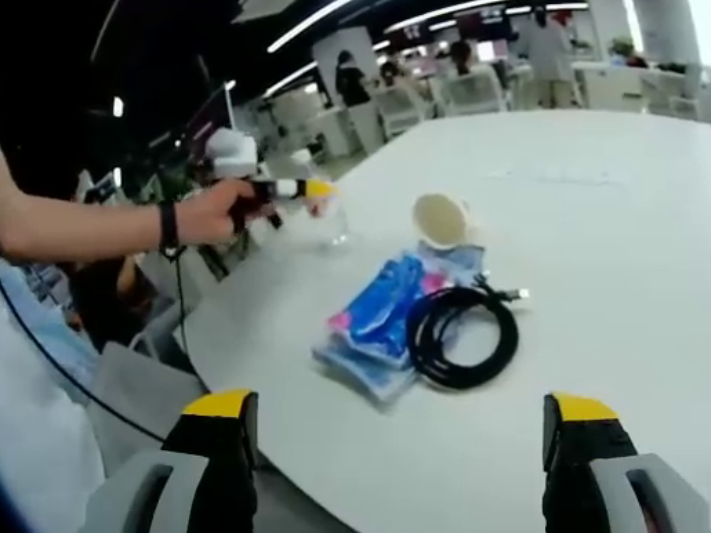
Point (229,417) has a depth from the camera of 0.08 m.
Of point (598,191) and point (470,453), the more remote from the camera is point (598,191).
Point (598,191) and point (229,417) are 0.54 m apart.
Measured point to point, point (303,20) and point (329,228) are 4.58 m apart.
From where the picture was taken, point (446,249) is about 0.36 m away.
Between point (573,377) and point (303,20), the one more in the foreground is point (573,377).
